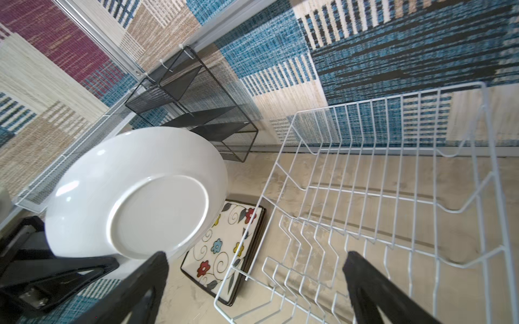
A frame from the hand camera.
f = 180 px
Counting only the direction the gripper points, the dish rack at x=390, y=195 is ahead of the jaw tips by 0.246 m.
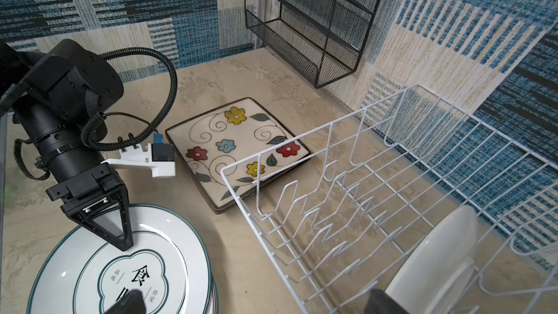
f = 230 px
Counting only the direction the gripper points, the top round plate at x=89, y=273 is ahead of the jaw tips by 0.158 m.
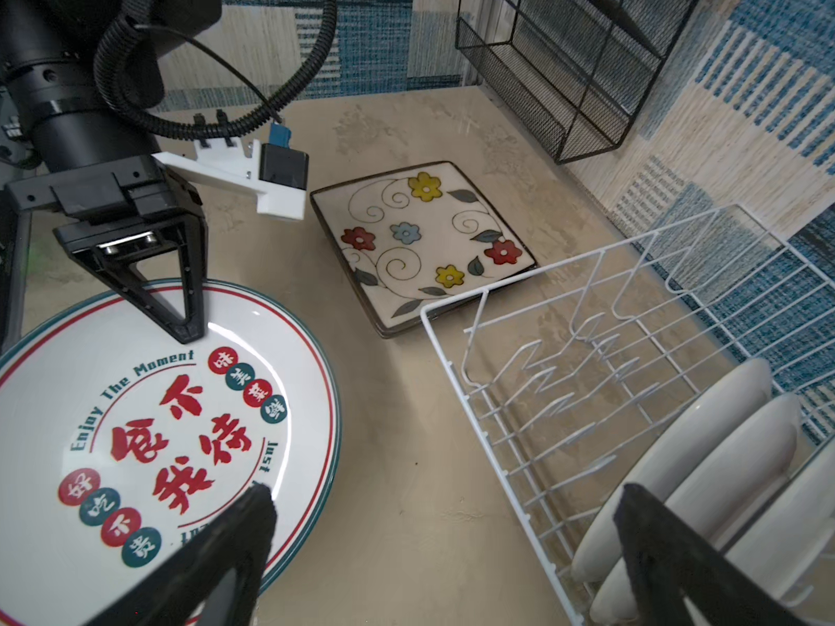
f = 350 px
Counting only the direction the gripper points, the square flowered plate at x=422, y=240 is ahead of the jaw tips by 0.366 m.
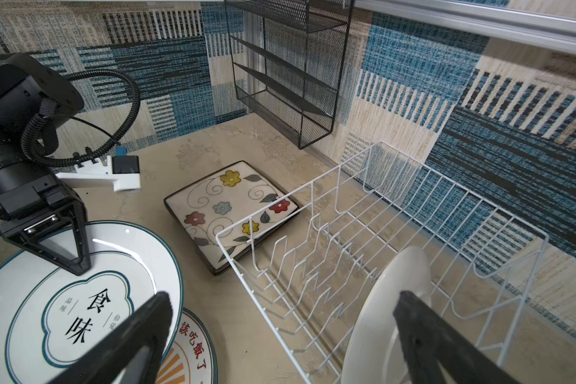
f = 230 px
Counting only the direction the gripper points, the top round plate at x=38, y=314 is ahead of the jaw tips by 0.098 m.
